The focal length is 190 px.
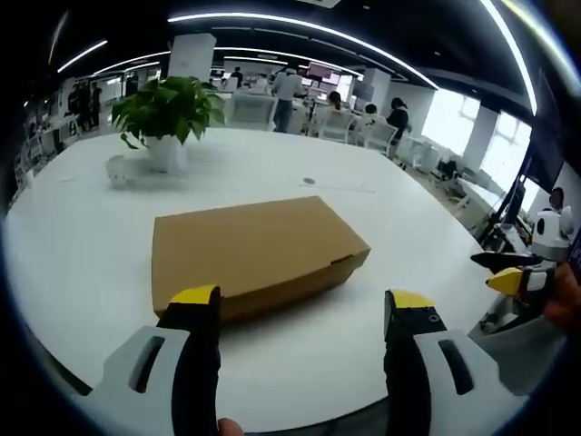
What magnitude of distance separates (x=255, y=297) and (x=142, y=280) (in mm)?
218

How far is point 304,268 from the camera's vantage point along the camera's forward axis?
22.4 cm

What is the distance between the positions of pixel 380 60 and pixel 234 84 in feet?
14.603

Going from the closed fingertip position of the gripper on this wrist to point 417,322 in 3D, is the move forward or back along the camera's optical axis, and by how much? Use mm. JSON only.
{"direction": "back", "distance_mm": 61}

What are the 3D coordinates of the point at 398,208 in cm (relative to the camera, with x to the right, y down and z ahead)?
(35.1, -0.8, 61.2)

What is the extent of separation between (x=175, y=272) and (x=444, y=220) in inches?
34.62

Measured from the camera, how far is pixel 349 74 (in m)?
5.404

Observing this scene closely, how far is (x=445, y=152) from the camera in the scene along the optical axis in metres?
3.871

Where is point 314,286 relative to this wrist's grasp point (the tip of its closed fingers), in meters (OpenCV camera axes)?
(0.025, 0.058, 0.136)

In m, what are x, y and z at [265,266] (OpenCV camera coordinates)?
(-0.039, 0.065, 0.215)

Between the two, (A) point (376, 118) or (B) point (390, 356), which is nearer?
(B) point (390, 356)

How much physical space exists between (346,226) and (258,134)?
82.7 centimetres

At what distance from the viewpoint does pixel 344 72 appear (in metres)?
5.401

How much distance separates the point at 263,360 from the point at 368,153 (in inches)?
47.33

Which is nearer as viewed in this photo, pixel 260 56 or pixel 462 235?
pixel 462 235

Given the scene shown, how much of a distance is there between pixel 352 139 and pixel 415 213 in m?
2.752

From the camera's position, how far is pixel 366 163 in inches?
37.09

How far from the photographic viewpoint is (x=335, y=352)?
0.219 meters

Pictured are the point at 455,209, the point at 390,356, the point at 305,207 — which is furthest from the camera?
the point at 455,209

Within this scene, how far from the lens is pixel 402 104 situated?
295.1 centimetres

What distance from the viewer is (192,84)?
35.5cm

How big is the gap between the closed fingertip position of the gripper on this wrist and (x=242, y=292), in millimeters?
85

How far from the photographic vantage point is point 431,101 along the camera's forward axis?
164.83 inches

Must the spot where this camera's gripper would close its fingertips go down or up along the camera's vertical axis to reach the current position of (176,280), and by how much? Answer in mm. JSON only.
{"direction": "down", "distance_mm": 25}

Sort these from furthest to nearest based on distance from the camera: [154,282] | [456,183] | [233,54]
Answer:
[233,54]
[456,183]
[154,282]

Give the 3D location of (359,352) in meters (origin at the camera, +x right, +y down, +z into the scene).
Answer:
(0.092, 0.214, 0.221)

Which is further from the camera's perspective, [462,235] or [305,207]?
[462,235]
